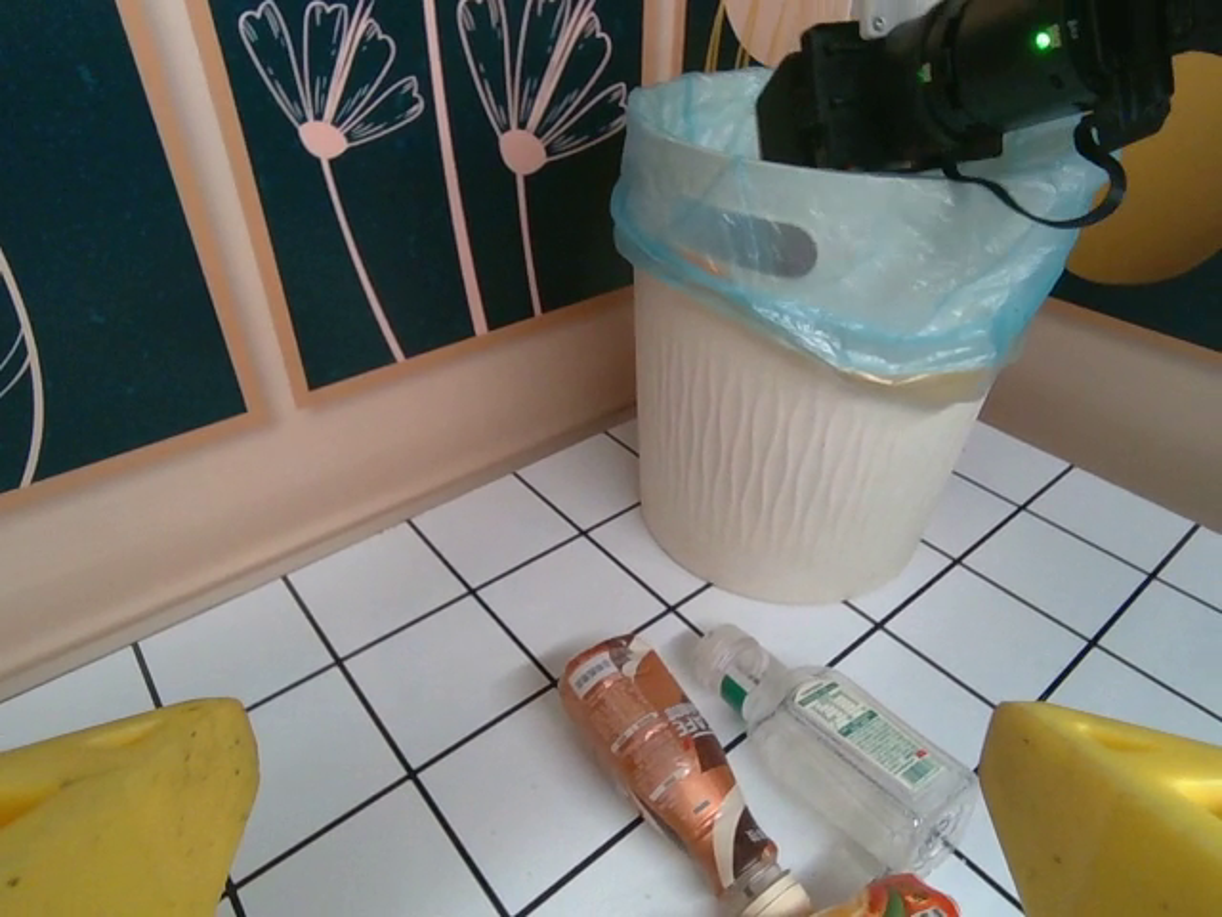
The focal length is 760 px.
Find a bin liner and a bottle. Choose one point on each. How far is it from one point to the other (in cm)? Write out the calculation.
Bin liner: pixel (905, 277), depth ≈ 35.7 cm
Bottle: pixel (837, 749), depth ≈ 37.3 cm
Difference in the image plane ≈ 23.2 cm
Depth difference = 37.3 - 35.7 = 1.6 cm
Straight-line distance = √(difference in the image plane² + depth difference²) = √(23.2² + 1.6²) = 23.3 cm
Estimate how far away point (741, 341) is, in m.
0.402
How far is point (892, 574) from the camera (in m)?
0.539
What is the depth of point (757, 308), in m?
0.381
